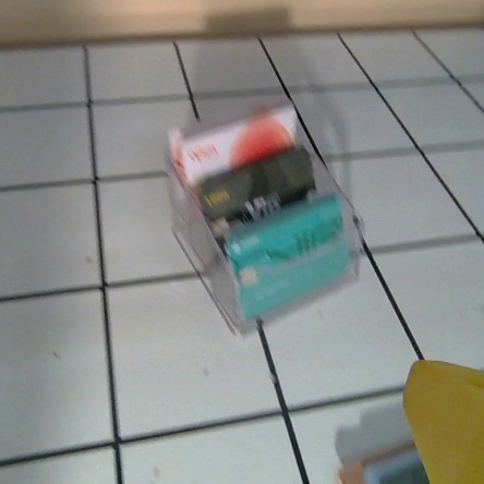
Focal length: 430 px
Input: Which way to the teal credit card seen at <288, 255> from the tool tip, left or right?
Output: right
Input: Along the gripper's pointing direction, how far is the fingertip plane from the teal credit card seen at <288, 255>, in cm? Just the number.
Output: 17.5
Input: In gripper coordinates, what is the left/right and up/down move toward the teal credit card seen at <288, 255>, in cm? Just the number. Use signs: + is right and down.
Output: 6.5, 7.1
